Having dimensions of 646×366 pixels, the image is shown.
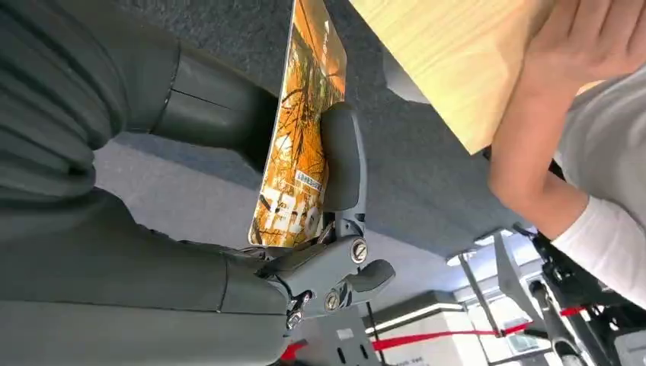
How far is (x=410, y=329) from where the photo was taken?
197.73 inches

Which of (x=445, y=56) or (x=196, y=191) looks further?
(x=196, y=191)

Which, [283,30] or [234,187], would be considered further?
[234,187]

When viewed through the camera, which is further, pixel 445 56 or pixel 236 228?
pixel 236 228

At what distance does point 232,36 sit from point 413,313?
496.1 centimetres

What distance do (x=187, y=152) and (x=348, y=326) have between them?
3.270 feet

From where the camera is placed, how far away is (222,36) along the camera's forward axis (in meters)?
1.046

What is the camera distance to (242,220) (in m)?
2.076

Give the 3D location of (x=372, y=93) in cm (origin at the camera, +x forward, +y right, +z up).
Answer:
(140.3, 21.1, 39.1)

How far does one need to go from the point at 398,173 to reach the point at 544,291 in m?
0.963

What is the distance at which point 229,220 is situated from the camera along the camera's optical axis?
204.3cm

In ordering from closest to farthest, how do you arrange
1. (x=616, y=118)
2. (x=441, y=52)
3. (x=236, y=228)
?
(x=441, y=52), (x=616, y=118), (x=236, y=228)

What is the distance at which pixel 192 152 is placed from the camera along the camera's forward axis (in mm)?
1473

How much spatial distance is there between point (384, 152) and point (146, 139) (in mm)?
1138

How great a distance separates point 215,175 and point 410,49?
1456 millimetres

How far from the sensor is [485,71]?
37.9 cm

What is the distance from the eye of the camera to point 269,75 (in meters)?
1.211

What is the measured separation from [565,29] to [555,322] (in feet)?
5.521

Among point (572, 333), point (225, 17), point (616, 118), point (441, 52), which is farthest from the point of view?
point (572, 333)

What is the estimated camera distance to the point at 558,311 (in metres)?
1.559

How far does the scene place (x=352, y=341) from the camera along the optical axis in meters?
1.061

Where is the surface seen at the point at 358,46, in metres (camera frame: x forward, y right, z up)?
(1.191, 0.127, 0.504)

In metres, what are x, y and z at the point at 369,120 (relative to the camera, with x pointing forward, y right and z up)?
(1.540, 0.217, 0.304)
